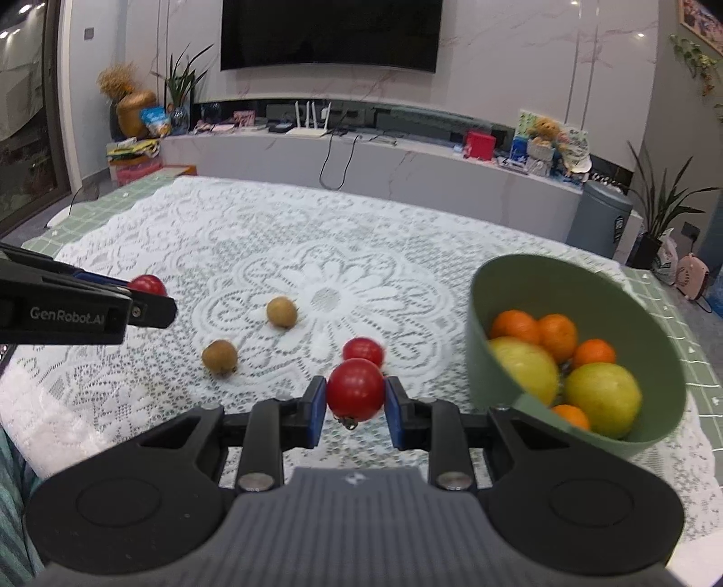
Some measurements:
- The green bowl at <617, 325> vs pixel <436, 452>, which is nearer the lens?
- Pixel <436, 452> is nearer the lens.
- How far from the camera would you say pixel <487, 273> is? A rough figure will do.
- The depth is 25 centimeters.
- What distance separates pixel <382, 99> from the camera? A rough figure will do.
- It's 153 centimeters away.
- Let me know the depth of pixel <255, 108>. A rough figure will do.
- I'd estimate 176 centimeters.
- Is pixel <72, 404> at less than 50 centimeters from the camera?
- Yep.
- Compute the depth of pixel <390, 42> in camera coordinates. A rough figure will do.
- Its depth is about 125 centimeters.
